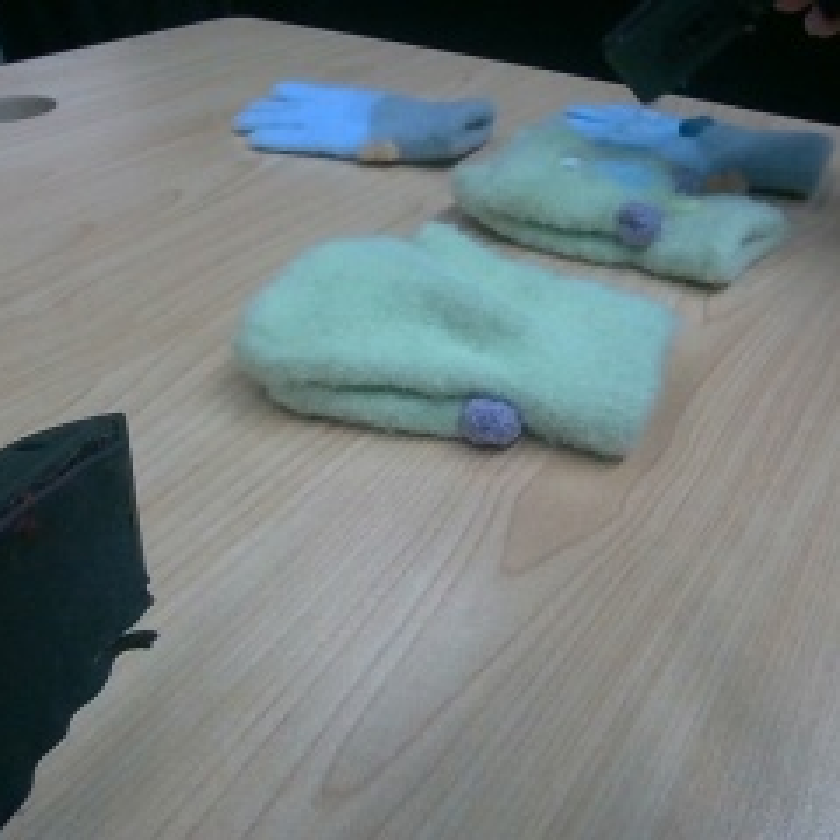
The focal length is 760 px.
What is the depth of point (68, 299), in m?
0.251
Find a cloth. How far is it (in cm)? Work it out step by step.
Pixel: (397, 327)
Edge pixels: (254, 297), (661, 371)
Apparent size = √((661 - 254)² + (371 - 297)²) = 414 px
True size ≈ 10.9 cm
Depth = focal length · true size / apparent size = 760 · 10.9 / 414 = 20.0 cm
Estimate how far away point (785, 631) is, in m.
0.153
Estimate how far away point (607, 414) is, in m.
0.185
